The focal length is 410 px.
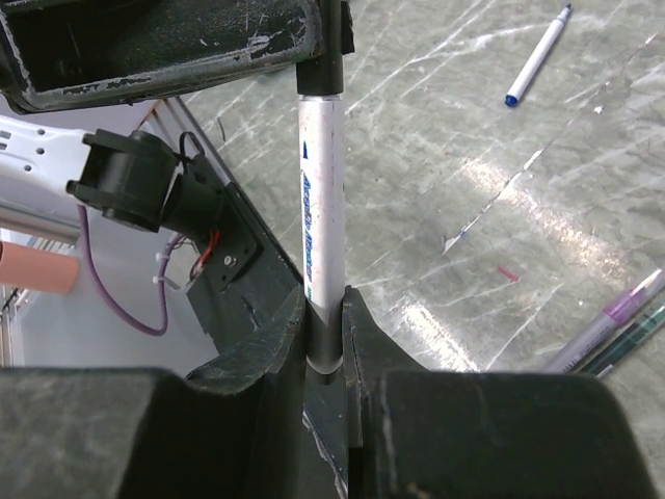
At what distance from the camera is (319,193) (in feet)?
0.37

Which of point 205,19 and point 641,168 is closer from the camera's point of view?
point 205,19

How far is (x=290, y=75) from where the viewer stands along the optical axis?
0.49 metres

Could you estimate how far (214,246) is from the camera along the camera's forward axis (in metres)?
0.46

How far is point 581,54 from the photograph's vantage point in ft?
0.98

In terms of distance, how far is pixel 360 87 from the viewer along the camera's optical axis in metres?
0.42

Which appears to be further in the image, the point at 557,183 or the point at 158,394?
the point at 557,183

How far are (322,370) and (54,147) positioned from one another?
0.36 m

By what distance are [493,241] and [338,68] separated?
22.9cm

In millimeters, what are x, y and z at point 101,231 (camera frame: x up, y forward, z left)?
(26, 651, 384)

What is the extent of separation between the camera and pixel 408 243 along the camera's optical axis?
1.107 feet

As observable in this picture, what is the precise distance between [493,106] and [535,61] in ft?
0.14

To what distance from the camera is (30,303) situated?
2.408ft

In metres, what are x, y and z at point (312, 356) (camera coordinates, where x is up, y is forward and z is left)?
(-0.035, 0.132, 0.009)

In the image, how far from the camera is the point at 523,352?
0.879ft

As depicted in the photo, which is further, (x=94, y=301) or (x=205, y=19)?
(x=94, y=301)

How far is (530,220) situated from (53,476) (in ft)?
1.00

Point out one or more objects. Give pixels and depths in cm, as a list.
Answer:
- white-barrelled marker pen (322, 208): 11.5 cm
